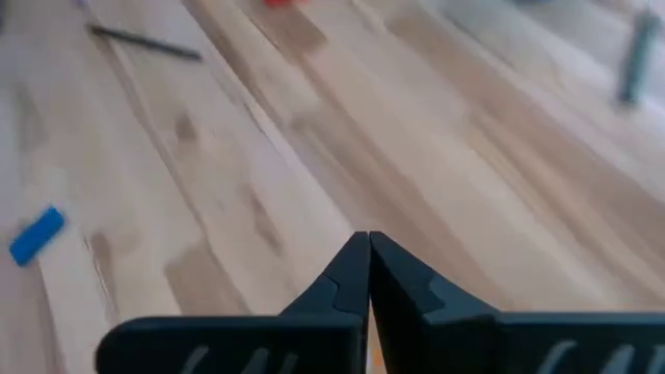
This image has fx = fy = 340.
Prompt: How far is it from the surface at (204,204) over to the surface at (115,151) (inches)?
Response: That's roughly 4.4 inches.

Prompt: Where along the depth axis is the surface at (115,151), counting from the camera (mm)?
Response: Maybe 303 millimeters.

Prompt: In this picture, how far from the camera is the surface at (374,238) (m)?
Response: It's 0.099 meters away.

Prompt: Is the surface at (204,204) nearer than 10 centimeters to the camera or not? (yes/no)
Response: no

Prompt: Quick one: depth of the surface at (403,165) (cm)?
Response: It's roughly 24.8 centimeters from the lens.

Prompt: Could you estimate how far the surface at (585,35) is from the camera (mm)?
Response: Around 260 millimeters.

